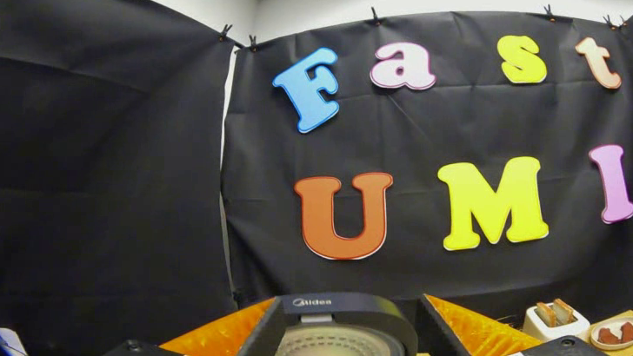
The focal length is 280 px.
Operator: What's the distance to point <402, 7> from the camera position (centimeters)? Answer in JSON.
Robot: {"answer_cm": 104.2}
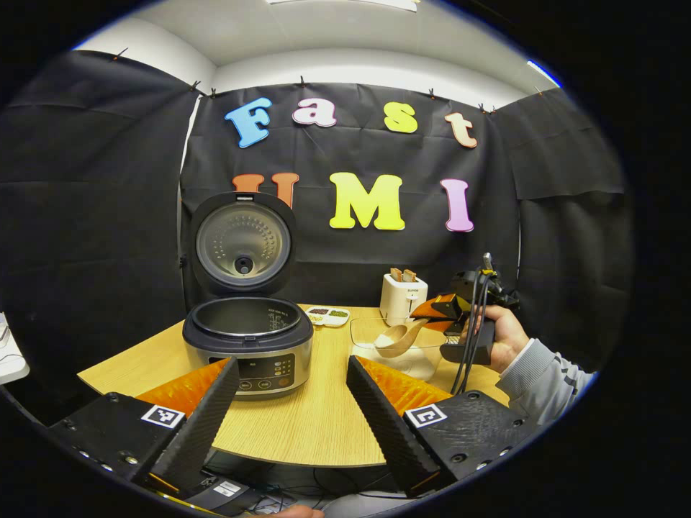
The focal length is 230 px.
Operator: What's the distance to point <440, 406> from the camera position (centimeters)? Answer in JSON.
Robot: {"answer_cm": 7.3}
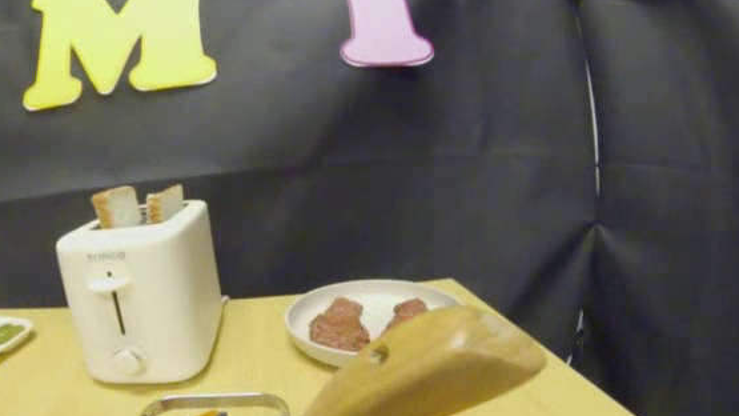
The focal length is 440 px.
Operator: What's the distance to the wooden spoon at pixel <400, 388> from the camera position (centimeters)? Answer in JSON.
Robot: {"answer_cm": 8.7}
